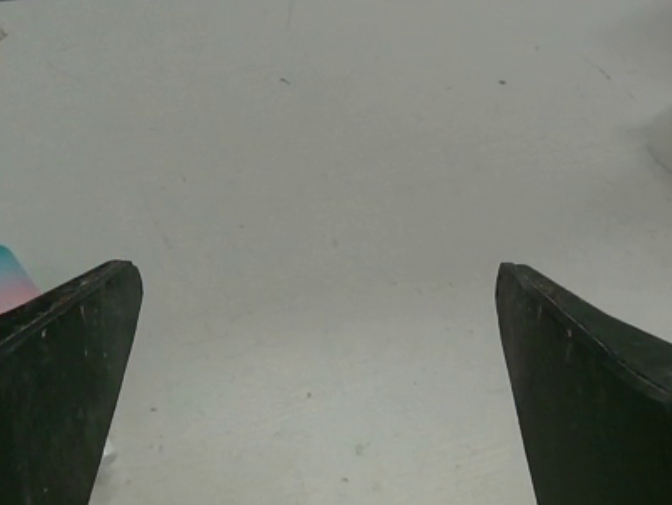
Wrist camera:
[request] Relative to the spot at pixel (470,372), how far back does the spot at pixel (407,112) sit, in centimeters? No need to be exact. Use a full sentence.
[reply] From the viewpoint, the spot at pixel (407,112) is farther than the spot at pixel (470,372) by approximately 13 cm.
[request] In this picture, how far from the camera is the spot at pixel (470,56), in centimeters? No need to be exact. Use a full sentence.
[reply] The spot at pixel (470,56) appears at a camera distance of 63 cm.
[request] distance camera the spot at pixel (99,74)
I need it in centimeters. No need to be exact. Use a full sentence.
[reply] The image puts the spot at pixel (99,74) at a depth of 56 cm.
[request] what is distance of the spot at pixel (442,499) to the camera
I need it in centimeters. No need to be exact. Use a full sentence.
[reply] The estimated depth of the spot at pixel (442,499) from the camera is 39 cm.
[request] Which sits in front relative to the camera, the spot at pixel (97,377) or the spot at pixel (315,208)? Use a full sentence.
[reply] In this photo, of the spot at pixel (97,377) and the spot at pixel (315,208), the one closer to the camera is the spot at pixel (97,377).
[request] Distance from the spot at pixel (470,56) to the spot at pixel (97,377), in centimeters? No need to be exact. Use a full sentence.
[reply] The actual distance between the spot at pixel (97,377) and the spot at pixel (470,56) is close to 57 cm.
